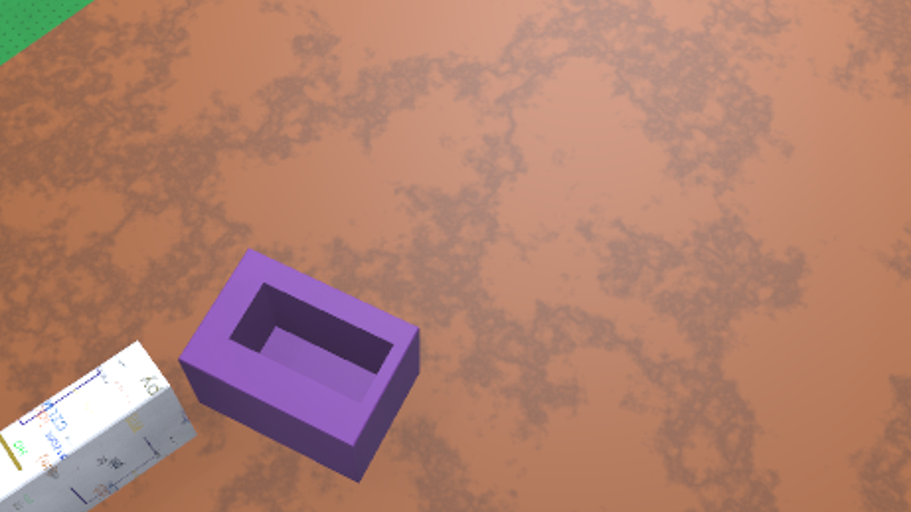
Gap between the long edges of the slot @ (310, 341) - 0.026 m
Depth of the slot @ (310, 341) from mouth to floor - 0.042 m
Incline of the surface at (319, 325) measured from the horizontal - 90 deg
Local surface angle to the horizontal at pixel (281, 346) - 0 deg
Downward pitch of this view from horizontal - 63 deg
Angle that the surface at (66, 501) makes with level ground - 90 deg
